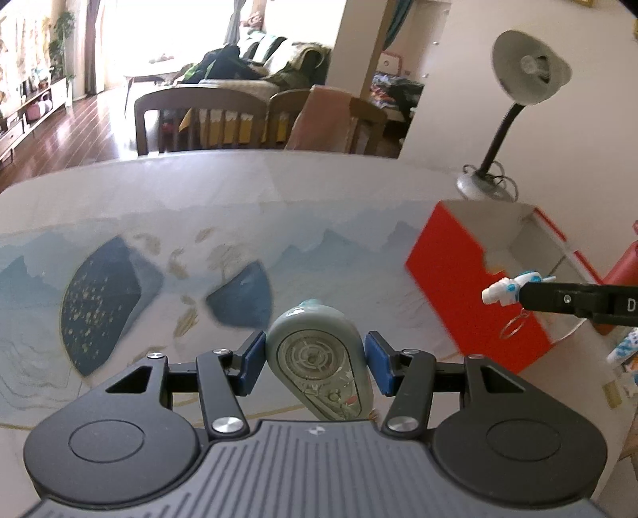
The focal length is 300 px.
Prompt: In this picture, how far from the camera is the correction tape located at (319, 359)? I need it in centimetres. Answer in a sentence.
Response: From where the picture was taken, the correction tape located at (319, 359) is about 13 cm away.

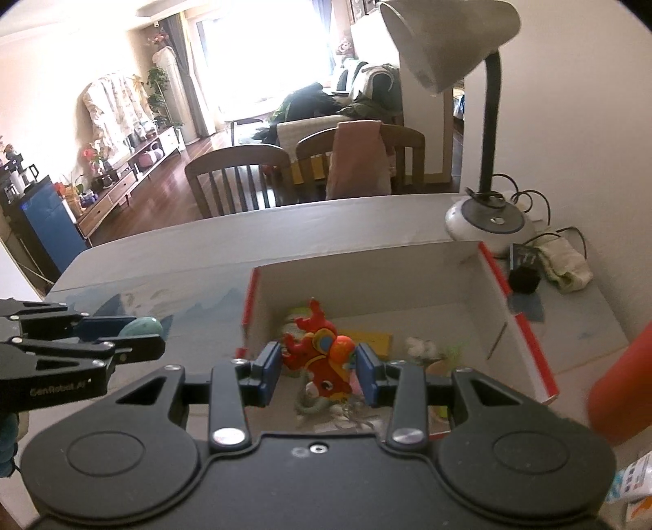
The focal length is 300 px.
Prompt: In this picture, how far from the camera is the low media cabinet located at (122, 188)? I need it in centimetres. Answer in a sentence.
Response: From where the picture was taken, the low media cabinet located at (122, 188) is about 258 cm away.

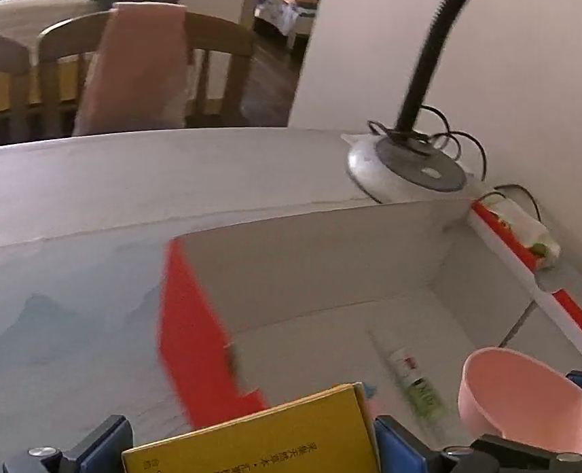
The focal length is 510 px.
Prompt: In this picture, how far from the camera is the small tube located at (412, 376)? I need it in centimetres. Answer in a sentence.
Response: From where the picture was taken, the small tube located at (412, 376) is about 37 cm away.

